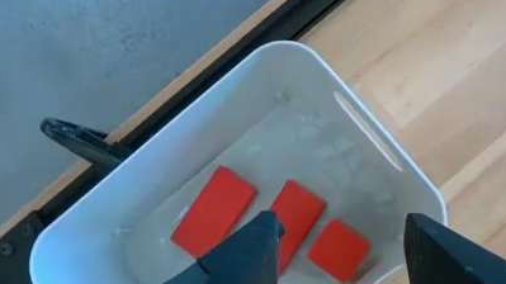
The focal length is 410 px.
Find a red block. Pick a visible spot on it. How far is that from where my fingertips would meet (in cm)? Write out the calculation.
Where the fingertips would meet: pixel (343, 233), depth: about 11.0 cm
Red block: pixel (223, 199), depth: about 27.5 cm
Forward = object depth - fingertip depth = 27.5 - 11.0 = 16.5 cm
Right of the fingertips: about -6.4 cm
Down from the fingertips: about 0.6 cm
Distance = sqrt(forward^2 + right^2 + down^2) = sqrt(16.5^2 + (-6.4)^2 + 0.6^2) = 17.7 cm
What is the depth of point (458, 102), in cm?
28.5
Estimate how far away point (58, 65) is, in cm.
116.9
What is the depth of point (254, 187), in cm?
28.0
